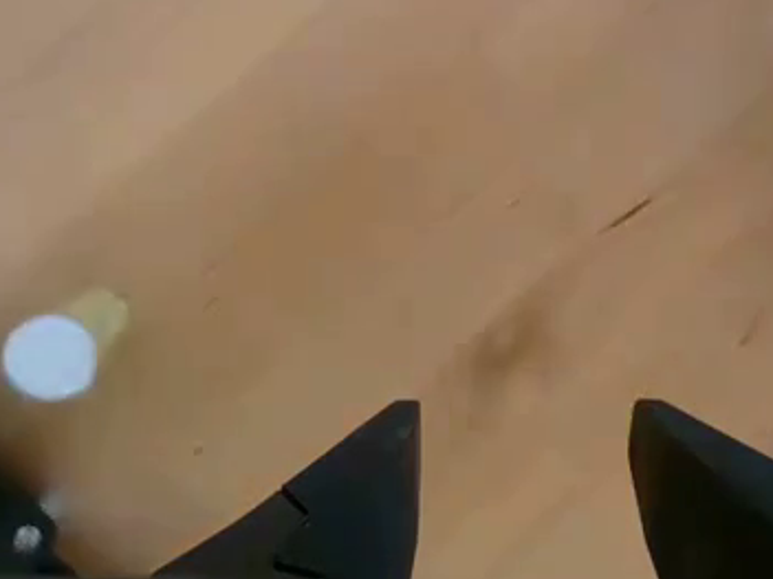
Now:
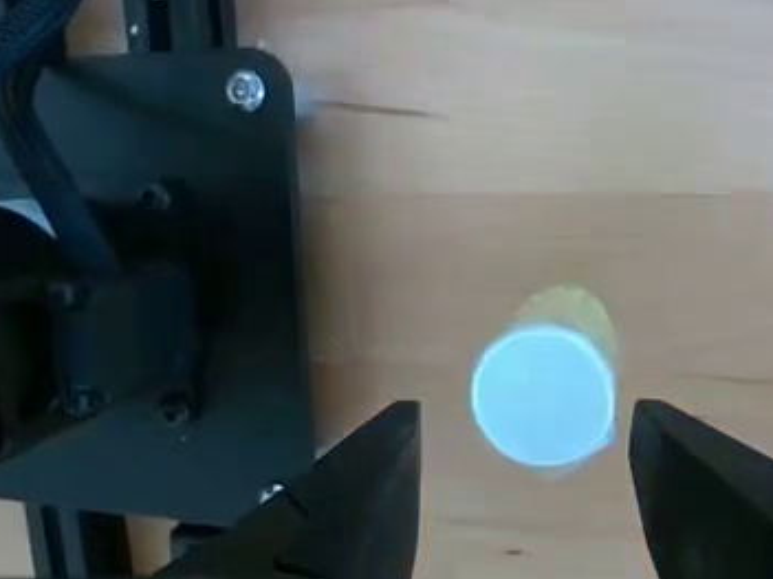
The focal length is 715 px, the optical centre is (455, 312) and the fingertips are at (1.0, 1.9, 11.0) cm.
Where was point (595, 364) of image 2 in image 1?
[75, 329]
